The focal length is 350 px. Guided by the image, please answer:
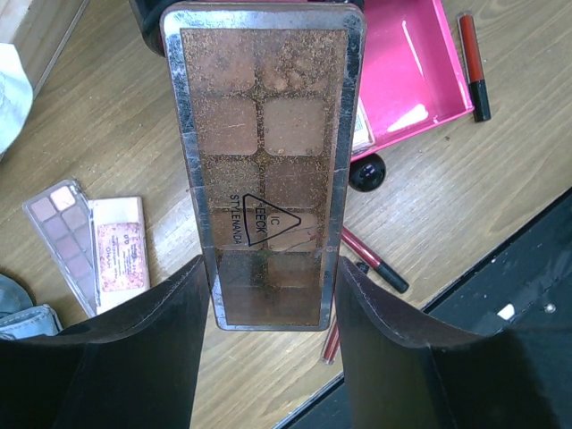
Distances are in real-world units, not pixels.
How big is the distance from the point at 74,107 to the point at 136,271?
0.545 feet

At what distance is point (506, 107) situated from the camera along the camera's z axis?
13.54 inches

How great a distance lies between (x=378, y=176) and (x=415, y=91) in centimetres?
7.7

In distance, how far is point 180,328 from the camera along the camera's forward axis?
10.2 cm

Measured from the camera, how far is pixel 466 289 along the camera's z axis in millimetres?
355

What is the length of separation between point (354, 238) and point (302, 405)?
7.06 inches

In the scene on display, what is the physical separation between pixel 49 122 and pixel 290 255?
12.59 inches

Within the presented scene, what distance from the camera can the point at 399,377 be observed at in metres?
0.06

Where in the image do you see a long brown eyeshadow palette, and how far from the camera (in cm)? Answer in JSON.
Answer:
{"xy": [264, 134], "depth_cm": 10.0}

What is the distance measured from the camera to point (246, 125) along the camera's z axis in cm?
9.8

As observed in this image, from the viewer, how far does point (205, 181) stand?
0.11 meters

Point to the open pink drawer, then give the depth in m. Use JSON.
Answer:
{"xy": [411, 80], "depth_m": 0.267}

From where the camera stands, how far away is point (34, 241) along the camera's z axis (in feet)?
1.10

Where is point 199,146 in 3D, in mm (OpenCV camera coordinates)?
(-26, -21, 102)

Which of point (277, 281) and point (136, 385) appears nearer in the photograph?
point (136, 385)

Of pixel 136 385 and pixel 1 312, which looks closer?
pixel 136 385

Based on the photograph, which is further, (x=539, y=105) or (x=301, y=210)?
(x=539, y=105)

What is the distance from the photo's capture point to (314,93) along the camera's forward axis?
3.66 inches

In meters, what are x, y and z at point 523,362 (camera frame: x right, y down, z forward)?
(0.023, 0.014, 0.034)
